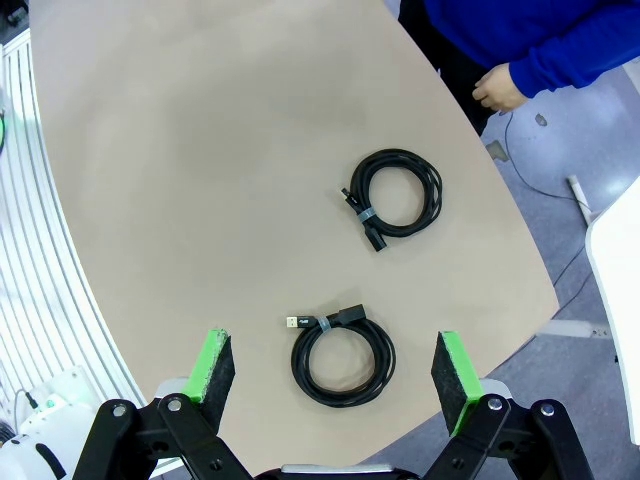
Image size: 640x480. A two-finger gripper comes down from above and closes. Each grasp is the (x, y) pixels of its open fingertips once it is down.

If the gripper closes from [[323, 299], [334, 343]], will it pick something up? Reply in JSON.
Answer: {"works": true}

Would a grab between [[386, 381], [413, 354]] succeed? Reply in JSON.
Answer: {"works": false, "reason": "finger_hits_object"}

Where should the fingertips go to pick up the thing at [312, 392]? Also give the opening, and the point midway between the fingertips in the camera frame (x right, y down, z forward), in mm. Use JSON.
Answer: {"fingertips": [[354, 343], [377, 316]], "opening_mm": 45, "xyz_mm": [55, 102, 443]}

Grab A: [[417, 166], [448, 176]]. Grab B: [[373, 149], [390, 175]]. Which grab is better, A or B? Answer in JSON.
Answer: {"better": "B", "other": "finger_hits_object"}

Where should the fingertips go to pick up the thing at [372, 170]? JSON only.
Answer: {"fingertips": [[353, 157], [376, 193]]}

